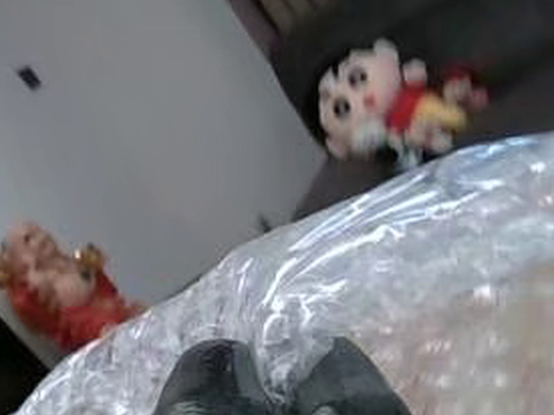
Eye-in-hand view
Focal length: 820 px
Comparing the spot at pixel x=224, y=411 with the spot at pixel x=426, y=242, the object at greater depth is the spot at pixel x=426, y=242.
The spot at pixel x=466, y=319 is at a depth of 11.6 centimetres.
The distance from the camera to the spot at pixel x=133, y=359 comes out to 13.4 centimetres.
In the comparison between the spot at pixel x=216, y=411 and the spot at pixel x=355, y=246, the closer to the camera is the spot at pixel x=216, y=411.
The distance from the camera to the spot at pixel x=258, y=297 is 10.5 centimetres.
